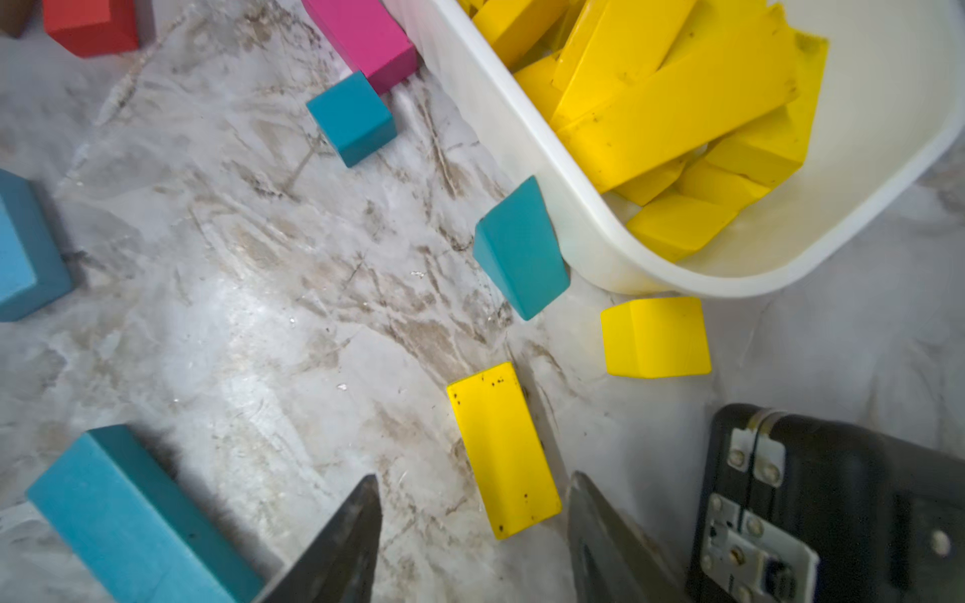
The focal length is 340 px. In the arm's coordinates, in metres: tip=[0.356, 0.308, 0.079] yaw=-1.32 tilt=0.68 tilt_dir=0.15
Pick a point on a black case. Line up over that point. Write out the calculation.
Black case: pixel (834, 496)
Going straight down, the gripper lands at: (468, 456)
Error right in the image ~ 0.108 m
Error up in the image ~ -0.003 m
Image right, in the arm's axes = (cos(yaw), sin(yaw)) = (cos(-1.32), sin(-1.32)) = (0.248, -0.969)
Image up, in the arm's axes = (-sin(yaw), cos(yaw)) = (0.969, 0.248)
Move = error right * image right + error up * image up = 0.108 * (0.248, -0.969) + (-0.003) * (0.969, 0.248) = (0.024, -0.105) m
Goal = tip + move = (0.356, 0.308) + (0.024, -0.105) = (0.380, 0.203) m
Distance to move = sqrt(0.024**2 + (-0.105)**2) = 0.108 m
Already lined up (within 0.02 m)? 0.108 >= 0.02, so no
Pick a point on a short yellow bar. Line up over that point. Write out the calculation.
Short yellow bar: pixel (502, 448)
Going straight down, the gripper lands at: (468, 456)
Error right in the image ~ 0.013 m
Error up in the image ~ 0.003 m
Image right, in the arm's axes = (cos(yaw), sin(yaw)) = (cos(-1.32), sin(-1.32)) = (0.248, -0.969)
Image up, in the arm's axes = (-sin(yaw), cos(yaw)) = (0.969, 0.248)
Move = error right * image right + error up * image up = 0.013 * (0.248, -0.969) + 0.003 * (0.969, 0.248) = (0.006, -0.012) m
Goal = tip + move = (0.356, 0.308) + (0.006, -0.012) = (0.362, 0.296) m
Distance to move = sqrt(0.006**2 + (-0.012)**2) = 0.013 m
Already lined up (within 0.02 m)? 0.013 < 0.02, so yes
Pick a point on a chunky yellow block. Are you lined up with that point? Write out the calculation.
Chunky yellow block: pixel (655, 335)
Going straight down, the gripper lands at: (468, 456)
Error right in the image ~ 0.072 m
Error up in the image ~ 0.044 m
Image right, in the arm's axes = (cos(yaw), sin(yaw)) = (cos(-1.32), sin(-1.32)) = (0.248, -0.969)
Image up, in the arm's axes = (-sin(yaw), cos(yaw)) = (0.969, 0.248)
Move = error right * image right + error up * image up = 0.072 * (0.248, -0.969) + 0.044 * (0.969, 0.248) = (0.060, -0.059) m
Goal = tip + move = (0.356, 0.308) + (0.060, -0.059) = (0.416, 0.249) m
Distance to move = sqrt(0.060**2 + (-0.059)**2) = 0.084 m
Lined up (within 0.02 m)? 0.084 >= 0.02, so no
